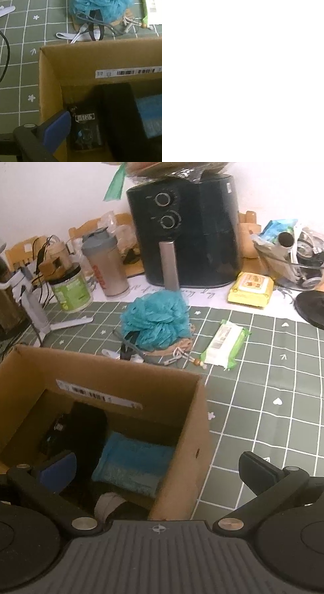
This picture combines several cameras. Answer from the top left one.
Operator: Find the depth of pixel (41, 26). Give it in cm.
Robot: 46.9cm.
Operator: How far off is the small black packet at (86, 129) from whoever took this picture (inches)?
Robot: 12.7in.
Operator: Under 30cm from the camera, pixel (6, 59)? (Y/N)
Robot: N.
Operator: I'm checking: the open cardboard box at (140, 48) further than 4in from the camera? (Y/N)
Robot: Y.
